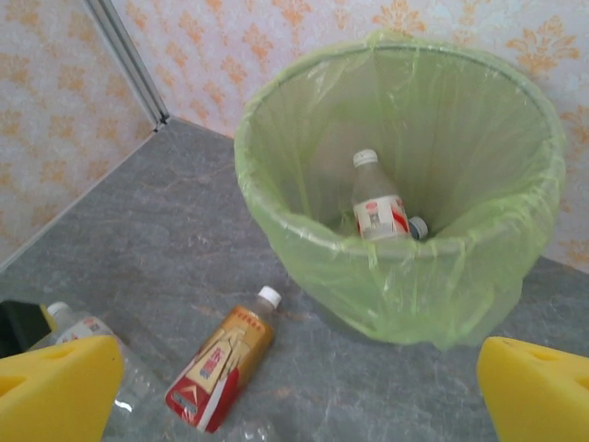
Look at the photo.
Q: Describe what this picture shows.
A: Plastic bottles lie on a grey floor beside a bin lined with a light-green bag that has bottles inside it, in front of patterned walls, with yellow gripper fingers at the edges.
Q: Distance, the white-capped bottle located at 377,207 to the orange bottle located at 222,364 (cm)? Tell me briefly.
A: Close to 26 centimeters.
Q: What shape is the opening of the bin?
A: Round
Q: What depth does the camera see the white-capped bottle located at 377,207 at (cm)? Answer in a sentence.
A: It's roughly 44 centimeters from the lens.
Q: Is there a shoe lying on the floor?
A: No
Q: What depth would a depth sensor at the camera report for the orange bottle located at 222,364 (cm)? Answer in a sentence.
A: It's 42 centimeters away.
